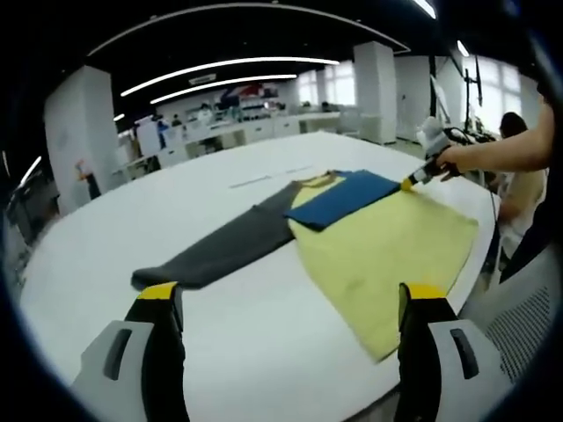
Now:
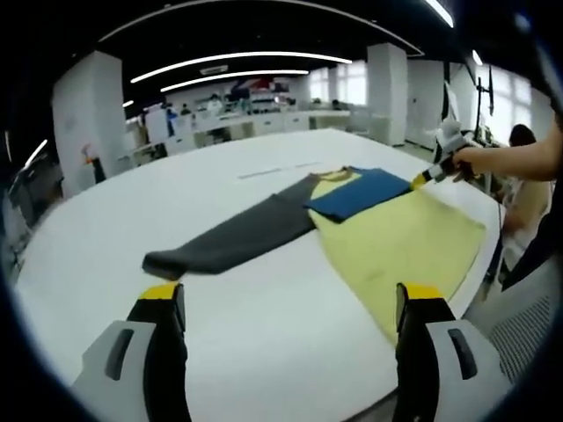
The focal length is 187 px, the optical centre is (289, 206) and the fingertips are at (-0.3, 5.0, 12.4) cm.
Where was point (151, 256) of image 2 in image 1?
[139, 273]
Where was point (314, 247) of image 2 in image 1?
[293, 258]
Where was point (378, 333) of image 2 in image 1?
[358, 347]
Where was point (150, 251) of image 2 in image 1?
[138, 269]
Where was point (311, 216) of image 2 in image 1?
[290, 226]
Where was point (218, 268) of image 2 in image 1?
[201, 282]
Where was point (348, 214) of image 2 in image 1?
[329, 222]
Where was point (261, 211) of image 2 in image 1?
[243, 223]
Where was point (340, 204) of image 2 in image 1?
[321, 211]
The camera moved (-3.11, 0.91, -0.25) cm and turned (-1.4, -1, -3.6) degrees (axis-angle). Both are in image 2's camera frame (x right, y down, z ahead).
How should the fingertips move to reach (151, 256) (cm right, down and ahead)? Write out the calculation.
In image 1: (139, 273)
Lens distortion: too large to triangulate
Depth ≈ 23.8 cm
Right of the camera ≈ -22.6 cm
Down from the camera ≈ 8.3 cm
Offset = (right, down, depth) - fingertips = (-22.6, 8.3, 23.8) - (-0.3, 5.0, 12.4) = (-22.3, 3.3, 11.4) cm
Would closing now pinch that exact spot? no
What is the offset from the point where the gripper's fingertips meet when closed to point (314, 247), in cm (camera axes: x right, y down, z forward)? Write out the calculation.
In image 1: (293, 258)
Lens distortion: small
Corrected for the turn = (293, 258) rotated by (1.4, 1, 3.6) degrees = (293, 253)
Parallax in x = 293 - 314 = -21 px
Pixels from centre = 293 - 289 = 4 px
Depth = (focal length * move right - pixels from centre * move ahead) / parallax = (187 * (-3.11) - 4 * (-0.25)) / (-21) = (-581.57 - (-1)) / (-21) = -580.57 / (-21) = 27.6 cm
Right of the camera ≈ 3.8 cm
Down from the camera ≈ 6.3 cm
Offset = (right, down, depth) - fingertips = (3.8, 6.3, 27.6) - (-0.3, 5.0, 12.4) = (4.1, 1.3, 15.2) cm
Would closing now pinch that exact spot? no
